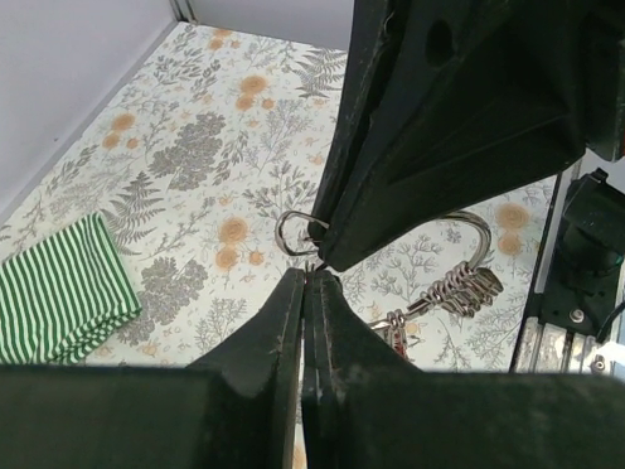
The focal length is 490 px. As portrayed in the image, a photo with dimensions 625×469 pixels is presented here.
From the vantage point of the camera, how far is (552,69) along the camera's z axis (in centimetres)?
11.2

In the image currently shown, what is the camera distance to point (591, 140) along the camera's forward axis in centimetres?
12.8

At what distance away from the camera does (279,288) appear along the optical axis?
123mm

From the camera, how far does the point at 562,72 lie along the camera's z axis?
10.9cm

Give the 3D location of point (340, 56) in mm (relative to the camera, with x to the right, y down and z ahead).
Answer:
(47, -298, 808)

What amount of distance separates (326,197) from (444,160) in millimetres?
35

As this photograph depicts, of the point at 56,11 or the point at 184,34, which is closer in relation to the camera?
the point at 56,11

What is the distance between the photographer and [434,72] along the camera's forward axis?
9.8 centimetres

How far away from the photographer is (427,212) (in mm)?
148

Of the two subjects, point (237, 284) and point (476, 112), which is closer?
point (476, 112)

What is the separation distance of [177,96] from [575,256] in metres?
0.64

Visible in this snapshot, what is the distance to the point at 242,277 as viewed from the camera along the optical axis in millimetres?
613

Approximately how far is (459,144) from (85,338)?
560 millimetres

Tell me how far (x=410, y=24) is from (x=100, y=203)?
2.266ft

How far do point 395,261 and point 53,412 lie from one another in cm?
57.7

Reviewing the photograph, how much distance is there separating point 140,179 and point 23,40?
25.6 cm

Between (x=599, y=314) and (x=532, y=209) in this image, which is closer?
(x=599, y=314)

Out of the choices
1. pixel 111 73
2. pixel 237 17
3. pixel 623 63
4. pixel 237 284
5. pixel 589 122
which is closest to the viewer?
pixel 623 63

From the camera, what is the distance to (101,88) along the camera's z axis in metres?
0.84

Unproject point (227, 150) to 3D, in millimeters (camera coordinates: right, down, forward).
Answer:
(-127, -125, 728)

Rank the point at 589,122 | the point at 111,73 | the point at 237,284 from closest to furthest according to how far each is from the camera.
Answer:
the point at 589,122 → the point at 237,284 → the point at 111,73

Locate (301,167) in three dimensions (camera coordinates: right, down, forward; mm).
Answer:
(-15, -96, 693)

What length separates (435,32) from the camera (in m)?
0.10
